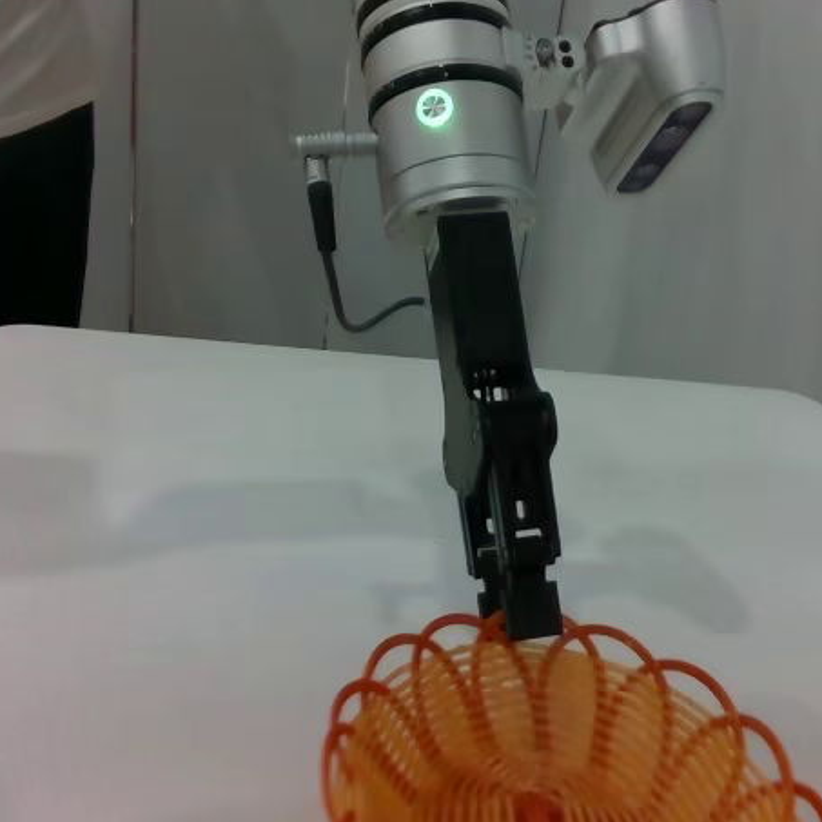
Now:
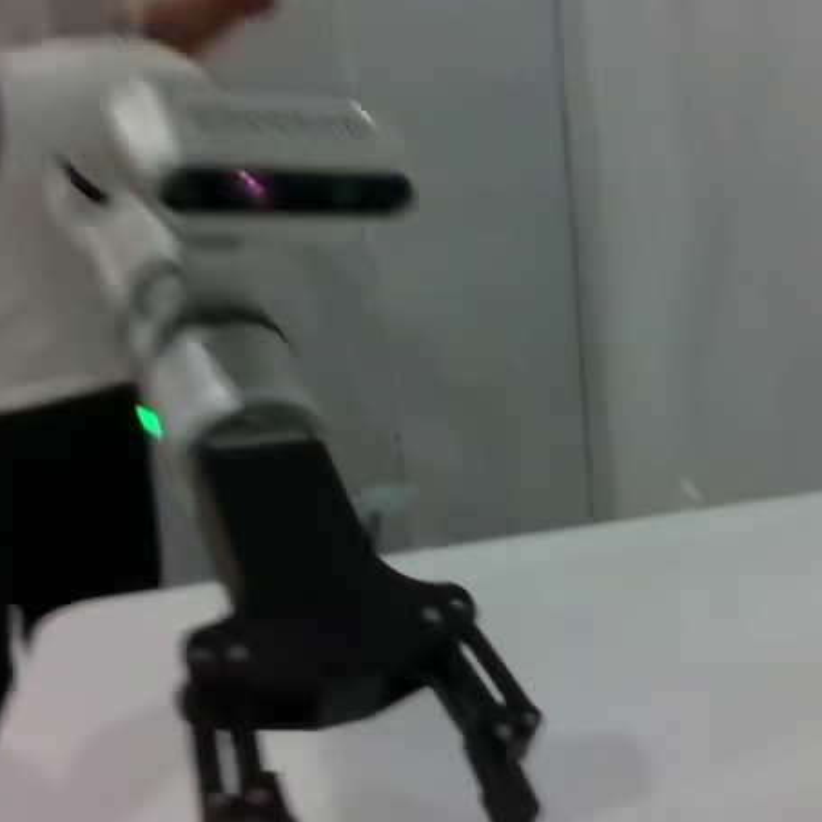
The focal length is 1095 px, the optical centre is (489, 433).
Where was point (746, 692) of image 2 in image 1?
[600, 506]
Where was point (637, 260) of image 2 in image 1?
[591, 168]
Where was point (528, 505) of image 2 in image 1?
hidden
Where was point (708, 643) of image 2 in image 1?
[578, 469]
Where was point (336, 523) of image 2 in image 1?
moved
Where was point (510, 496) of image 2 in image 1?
hidden
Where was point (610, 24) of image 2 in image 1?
out of view
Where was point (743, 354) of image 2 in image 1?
[666, 271]
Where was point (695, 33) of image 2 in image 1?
out of view
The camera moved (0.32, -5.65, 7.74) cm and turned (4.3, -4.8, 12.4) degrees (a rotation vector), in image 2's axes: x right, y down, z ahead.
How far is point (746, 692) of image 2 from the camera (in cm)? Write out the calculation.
Match in image 1: (600, 506)
Lens distortion: small
Without the rotation = (600, 506) rotated by (-4.3, 4.8, -12.4) degrees = (717, 554)
Parallax in y = 554 - 692 = -138 px
Pixels from centre = 554 - 433 = 121 px
Depth = (focal length * move down - pixels from centre * move ahead) / parallax = (1095 * (-5.65) - 121 * 7.74) / (-138) = (-6186.75 - 936.54) / (-138) = -7123.29 / (-138) = 51.6 cm
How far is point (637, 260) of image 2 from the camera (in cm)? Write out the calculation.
Match in image 1: (591, 168)
Lens distortion: small
Without the rotation = (591, 168) rotated by (-4.3, 4.8, -12.4) degrees = (631, 226)
Parallax in y = 226 - 260 = -34 px
Pixels from centre = 226 - 433 = -207 px
Depth = (focal length * move down - pixels from centre * move ahead) / parallax = (1095 * (-5.65) - (-207) * 7.74) / (-34) = (-6186.75 - (-1602.18)) / (-34) = -4584.57 / (-34) = 134.8 cm
